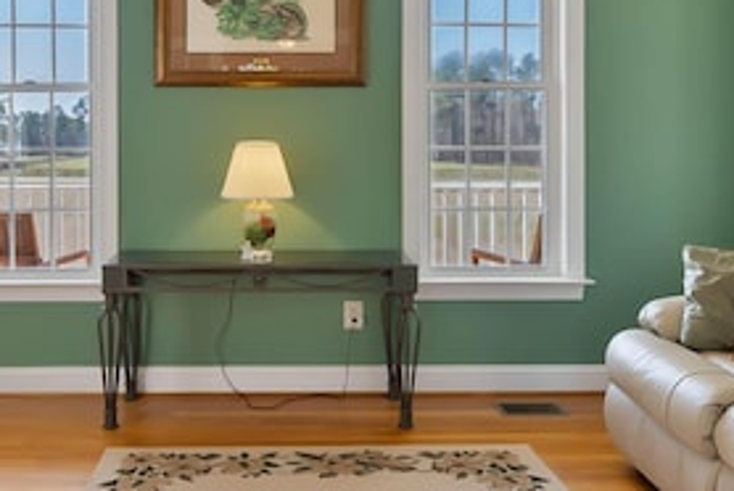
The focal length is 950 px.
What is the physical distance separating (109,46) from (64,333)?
4.59 feet

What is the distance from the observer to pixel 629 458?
3.59 metres

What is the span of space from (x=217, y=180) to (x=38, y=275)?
100cm

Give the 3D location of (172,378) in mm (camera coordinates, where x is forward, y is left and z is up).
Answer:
(4545, 933, -631)

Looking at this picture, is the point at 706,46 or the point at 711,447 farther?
the point at 706,46

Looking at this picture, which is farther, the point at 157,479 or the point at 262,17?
the point at 262,17

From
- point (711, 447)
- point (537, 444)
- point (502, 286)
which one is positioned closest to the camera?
point (711, 447)

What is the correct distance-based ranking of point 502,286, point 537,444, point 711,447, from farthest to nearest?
point 502,286 → point 537,444 → point 711,447

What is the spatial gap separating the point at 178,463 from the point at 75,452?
44 centimetres

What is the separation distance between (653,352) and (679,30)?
6.38 ft

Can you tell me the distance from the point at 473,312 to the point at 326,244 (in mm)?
787

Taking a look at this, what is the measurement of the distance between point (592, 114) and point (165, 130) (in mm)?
2051

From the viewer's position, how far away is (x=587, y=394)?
187 inches

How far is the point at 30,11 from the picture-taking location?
444 cm

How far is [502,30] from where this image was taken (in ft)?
15.3

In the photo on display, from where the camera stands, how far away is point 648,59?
4674 millimetres

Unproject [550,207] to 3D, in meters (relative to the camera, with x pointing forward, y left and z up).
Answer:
(4.75, -0.88, 0.20)

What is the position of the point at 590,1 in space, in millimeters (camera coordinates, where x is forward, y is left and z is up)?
(4611, -1059, 1177)

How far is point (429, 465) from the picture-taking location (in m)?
3.65

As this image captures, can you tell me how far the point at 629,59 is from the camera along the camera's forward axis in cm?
466

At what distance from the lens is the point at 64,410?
4.27 meters

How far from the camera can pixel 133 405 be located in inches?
172

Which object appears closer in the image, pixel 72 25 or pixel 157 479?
pixel 157 479
